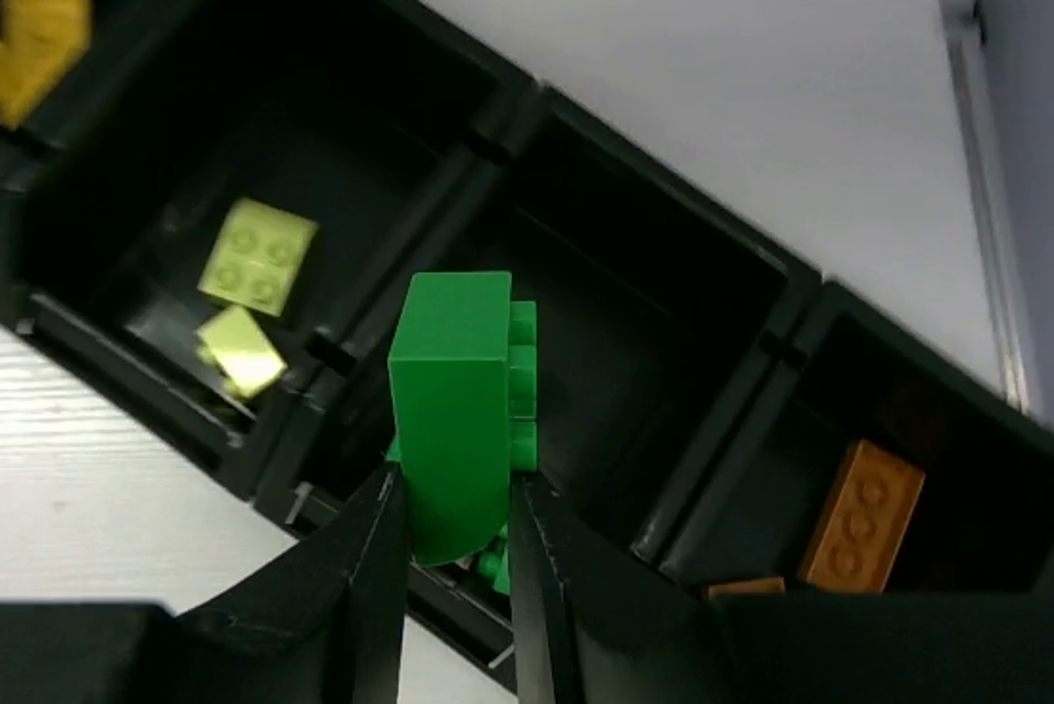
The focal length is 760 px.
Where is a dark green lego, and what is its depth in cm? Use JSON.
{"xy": [462, 398], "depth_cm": 12.1}
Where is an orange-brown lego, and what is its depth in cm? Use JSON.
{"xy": [861, 513], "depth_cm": 31.0}
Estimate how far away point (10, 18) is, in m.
0.32
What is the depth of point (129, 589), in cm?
29.2
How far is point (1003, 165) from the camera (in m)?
0.40
